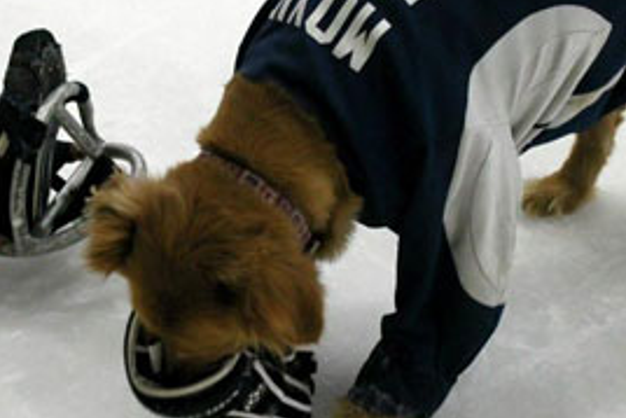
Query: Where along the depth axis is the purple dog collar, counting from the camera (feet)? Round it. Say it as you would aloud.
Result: Six feet
